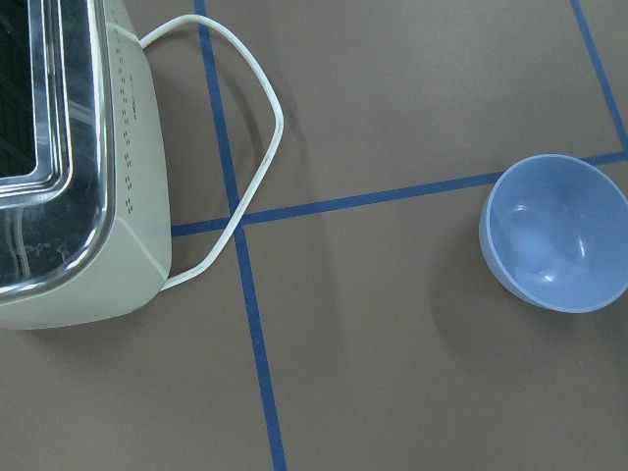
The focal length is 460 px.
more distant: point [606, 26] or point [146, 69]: point [606, 26]
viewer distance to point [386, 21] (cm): 47
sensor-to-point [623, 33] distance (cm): 50
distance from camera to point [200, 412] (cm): 37
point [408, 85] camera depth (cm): 46
